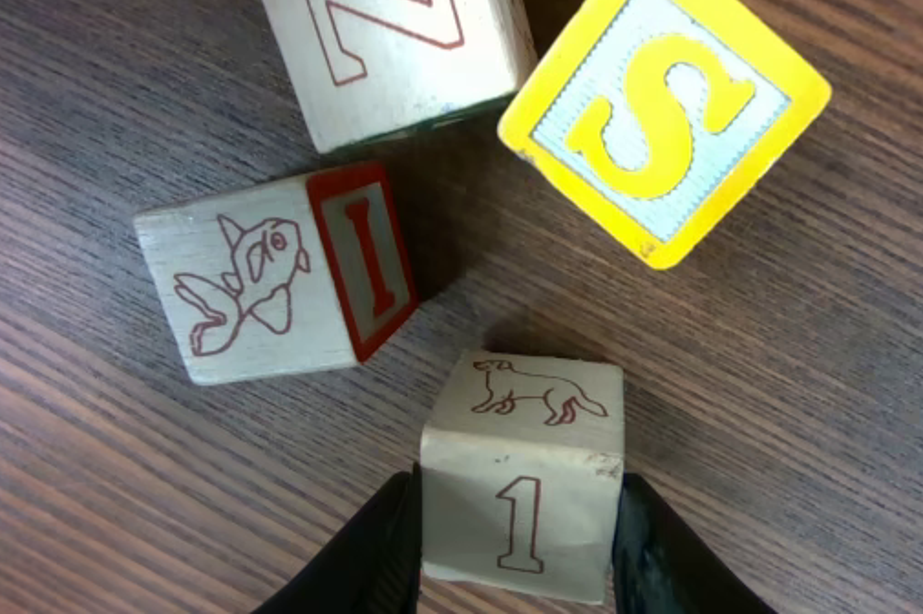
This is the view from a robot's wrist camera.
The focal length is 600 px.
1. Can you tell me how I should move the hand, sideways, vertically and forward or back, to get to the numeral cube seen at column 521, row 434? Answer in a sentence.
For the tool tip to get to the numeral cube seen at column 521, row 434, move it 0.0 inches right, 0.5 inches up and 0.0 inches forward.
